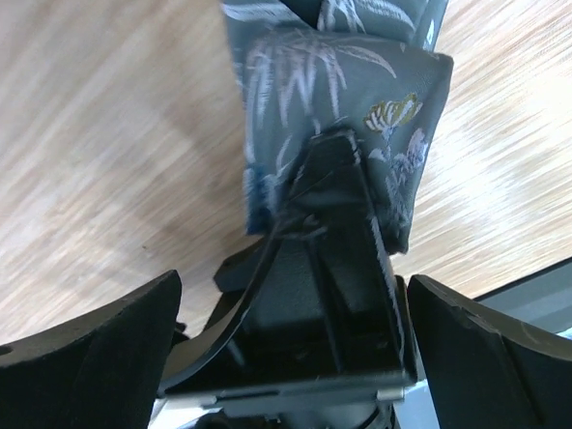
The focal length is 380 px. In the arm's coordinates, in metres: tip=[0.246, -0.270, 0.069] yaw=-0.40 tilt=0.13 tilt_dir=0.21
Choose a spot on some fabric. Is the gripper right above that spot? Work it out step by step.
Fabric: pixel (328, 56)
Spot straight below the gripper: (296, 265)
Offset right in the picture ≈ 0.011 m
Offset up in the picture ≈ 0.073 m
Picture right, in the arm's axes = (cos(yaw), sin(yaw)) = (cos(-0.40), sin(-0.40)) = (0.921, -0.389)
Picture up, in the arm's axes = (-sin(yaw), cos(yaw)) = (0.389, 0.921)
Move = offset right × picture right + offset up × picture up = 0.011 × (0.921, -0.389) + 0.073 × (0.389, 0.921) = (0.039, 0.063) m
Target = tip + move = (0.246, -0.270) + (0.039, 0.063) = (0.285, -0.207) m
Length of the move = √(0.039² + 0.063²) = 0.074 m
Lined up (within 0.02 m)? 0.074 ≥ 0.02, so no
